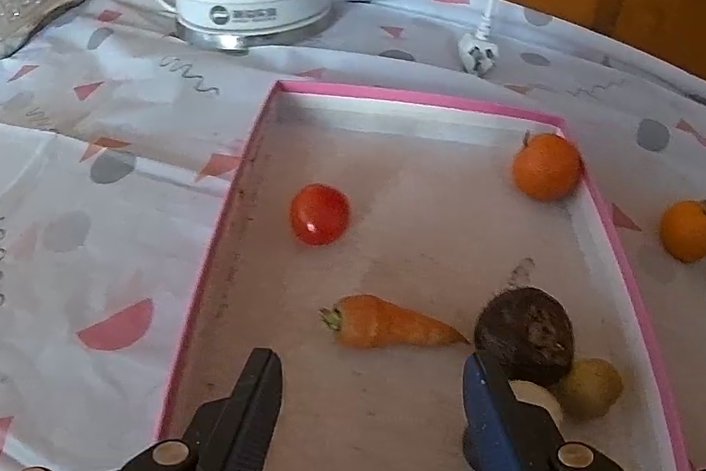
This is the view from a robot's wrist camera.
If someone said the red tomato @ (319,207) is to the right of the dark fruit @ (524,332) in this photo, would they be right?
no
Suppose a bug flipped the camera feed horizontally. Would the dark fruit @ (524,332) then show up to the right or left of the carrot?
left
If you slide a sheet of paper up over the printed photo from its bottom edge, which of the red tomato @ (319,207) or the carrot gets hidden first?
the carrot
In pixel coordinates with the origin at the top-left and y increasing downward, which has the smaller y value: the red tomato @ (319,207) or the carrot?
the red tomato
